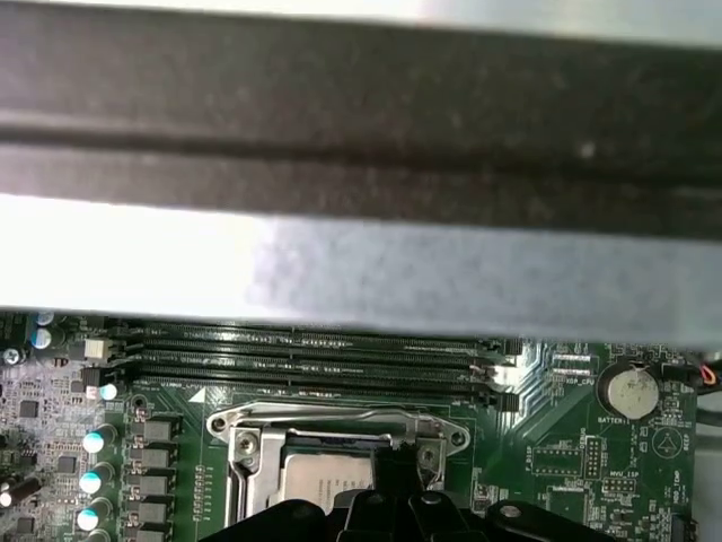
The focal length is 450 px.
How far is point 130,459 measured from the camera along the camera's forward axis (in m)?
0.17

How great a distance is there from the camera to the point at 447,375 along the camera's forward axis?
0.569 ft

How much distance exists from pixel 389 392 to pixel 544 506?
0.08m

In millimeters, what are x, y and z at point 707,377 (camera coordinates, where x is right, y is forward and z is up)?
(124, 157, -36)

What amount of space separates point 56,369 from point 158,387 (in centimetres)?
4.1

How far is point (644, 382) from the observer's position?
0.561ft

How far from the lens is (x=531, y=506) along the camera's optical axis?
0.351 feet

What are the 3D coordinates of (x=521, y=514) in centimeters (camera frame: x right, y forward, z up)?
(3.8, 10.4, -5.6)

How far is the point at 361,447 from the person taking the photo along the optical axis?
0.17 metres

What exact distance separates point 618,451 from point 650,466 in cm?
1.4

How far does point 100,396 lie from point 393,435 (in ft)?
0.38

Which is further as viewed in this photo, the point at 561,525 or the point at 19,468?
the point at 19,468

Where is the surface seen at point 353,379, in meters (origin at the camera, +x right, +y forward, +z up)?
(-0.002, 0.174, -0.040)

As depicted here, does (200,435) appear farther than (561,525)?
Yes

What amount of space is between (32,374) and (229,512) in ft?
0.31

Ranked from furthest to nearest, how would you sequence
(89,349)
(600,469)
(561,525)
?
(600,469)
(89,349)
(561,525)

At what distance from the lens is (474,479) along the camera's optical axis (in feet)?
0.58

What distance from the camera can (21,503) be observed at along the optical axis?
173 mm

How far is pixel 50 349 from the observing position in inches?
6.86

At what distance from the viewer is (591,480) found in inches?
6.94

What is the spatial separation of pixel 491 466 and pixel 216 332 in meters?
0.12

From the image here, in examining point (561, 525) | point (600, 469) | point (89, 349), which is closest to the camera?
point (561, 525)

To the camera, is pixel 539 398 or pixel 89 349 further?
pixel 539 398
